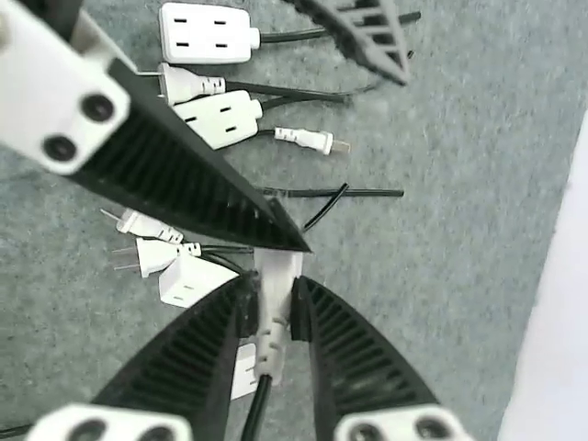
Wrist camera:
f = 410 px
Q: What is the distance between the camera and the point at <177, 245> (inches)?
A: Roughly 10.8 inches from the viewpoint.
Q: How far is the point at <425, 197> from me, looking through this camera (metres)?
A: It's roughly 0.336 metres from the lens.
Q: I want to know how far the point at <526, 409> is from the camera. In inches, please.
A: Roughly 16.2 inches.
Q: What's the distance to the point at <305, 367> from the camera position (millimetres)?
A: Somewhere near 332 millimetres.
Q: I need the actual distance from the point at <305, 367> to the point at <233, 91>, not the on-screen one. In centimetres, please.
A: Just about 21.6 centimetres.
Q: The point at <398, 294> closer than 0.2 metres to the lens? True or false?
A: False.
